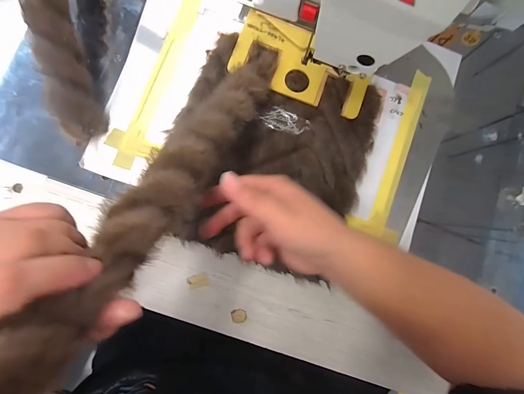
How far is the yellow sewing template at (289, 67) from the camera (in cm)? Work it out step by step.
Endpoints: (237, 38), (366, 93)
Physical size ≈ 18.7 cm
Apparent size = √((366 - 237)² + (93 - 38)²) = 140 px
Focal length ≈ 280 px
Depth = focal length · physical size / apparent size = 280 · 18.7 / 140 = 37.4 cm
